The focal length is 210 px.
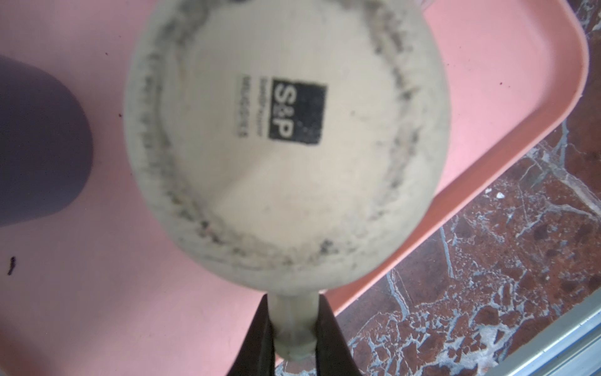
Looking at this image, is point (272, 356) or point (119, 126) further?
point (119, 126)

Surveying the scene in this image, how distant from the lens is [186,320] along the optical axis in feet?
0.467

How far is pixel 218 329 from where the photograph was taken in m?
0.143

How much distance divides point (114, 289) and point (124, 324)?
24 mm

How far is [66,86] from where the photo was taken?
0.407ft

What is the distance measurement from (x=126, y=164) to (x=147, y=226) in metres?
0.038

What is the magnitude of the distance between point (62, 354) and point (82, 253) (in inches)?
2.82

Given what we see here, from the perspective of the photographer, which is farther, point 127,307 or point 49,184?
point 127,307

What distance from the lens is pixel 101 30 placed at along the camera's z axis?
0.395 feet

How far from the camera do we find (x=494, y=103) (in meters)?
0.126

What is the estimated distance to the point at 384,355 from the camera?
0.493 feet

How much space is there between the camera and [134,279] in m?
0.139

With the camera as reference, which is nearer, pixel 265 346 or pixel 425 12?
pixel 265 346

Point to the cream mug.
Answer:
(285,146)

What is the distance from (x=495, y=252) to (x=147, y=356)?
0.247 meters

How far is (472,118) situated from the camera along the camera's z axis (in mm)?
127

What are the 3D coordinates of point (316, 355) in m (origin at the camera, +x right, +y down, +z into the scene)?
(0.006, 0.052, 0.069)

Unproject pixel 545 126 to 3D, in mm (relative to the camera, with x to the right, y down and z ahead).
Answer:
(140, -33, 120)
